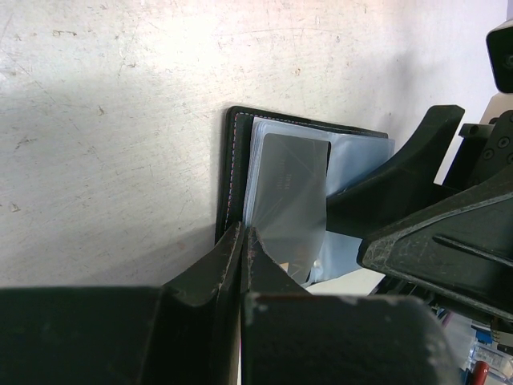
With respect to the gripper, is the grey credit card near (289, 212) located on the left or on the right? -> Right
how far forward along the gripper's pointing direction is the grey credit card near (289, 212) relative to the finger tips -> 2.0 cm
